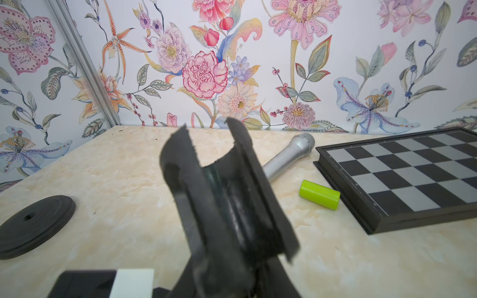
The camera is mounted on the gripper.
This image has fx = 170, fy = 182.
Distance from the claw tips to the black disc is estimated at 411 mm.
